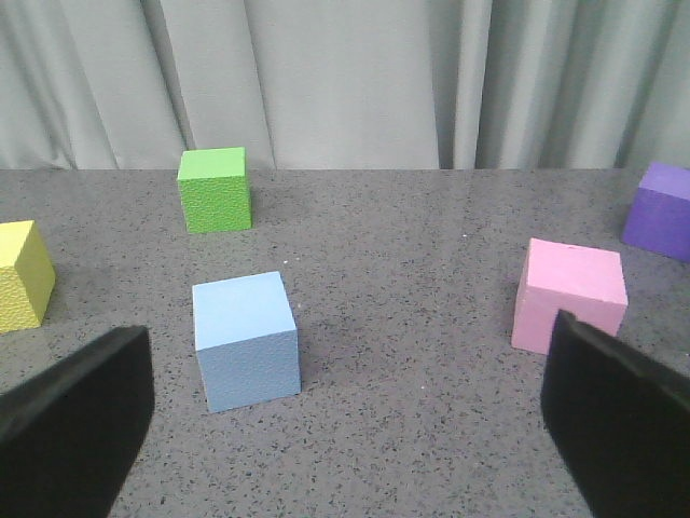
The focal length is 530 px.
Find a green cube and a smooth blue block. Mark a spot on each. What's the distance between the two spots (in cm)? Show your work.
Green cube: pixel (211, 175), depth ~ 48.9 cm
Smooth blue block: pixel (245, 329), depth ~ 32.4 cm
Gap across the image ~ 12.9 cm
Depth gap = 48.9 - 32.4 = 16.5 cm
Distance = sqrt(gap across the image**2 + depth gap**2) = sqrt(12.9**2 + 16.5**2) = 20.9 cm
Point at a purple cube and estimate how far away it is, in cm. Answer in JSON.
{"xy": [658, 227], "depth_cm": 47.4}
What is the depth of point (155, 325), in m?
0.413
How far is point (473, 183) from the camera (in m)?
0.598
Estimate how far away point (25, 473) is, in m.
0.066
